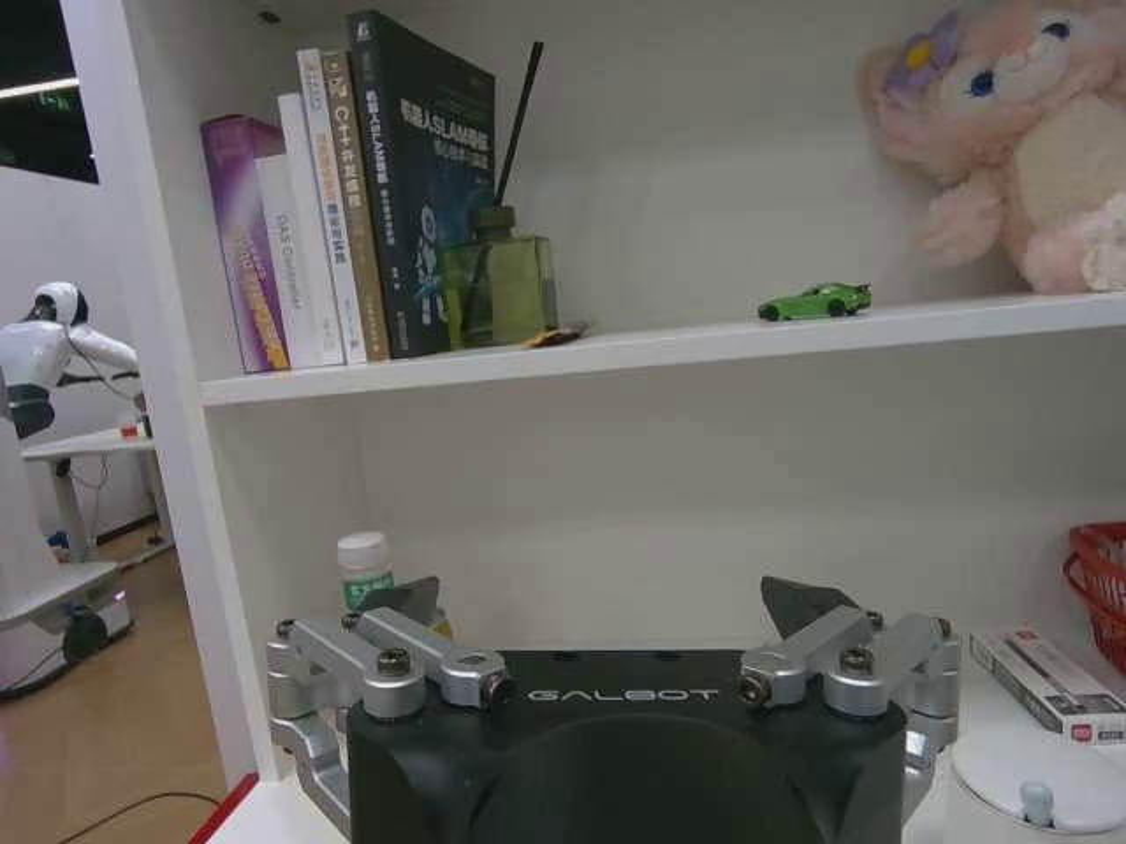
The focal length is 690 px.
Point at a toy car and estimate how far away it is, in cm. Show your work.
Position in the image: (815, 301)
Edge pixels: (760, 305), (872, 298)
Size in the image = √((872 - 760)² + (305 - 298)²) = 112 px
True size ≈ 8.0 cm
Depth = focal length · true size / size in the image = 690 · 8.0 / 112 = 49.3 cm
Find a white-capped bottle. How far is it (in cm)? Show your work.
Position in the image: (365, 574)
Edge pixels: (341, 572), (391, 565)
Size in the image = √((391 - 341)² + (572 - 565)²) = 50 px
True size ≈ 4.0 cm
Depth = focal length · true size / size in the image = 690 · 4.0 / 50 = 55.2 cm
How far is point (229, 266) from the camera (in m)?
0.564
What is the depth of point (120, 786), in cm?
179.3
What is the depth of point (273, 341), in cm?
57.1
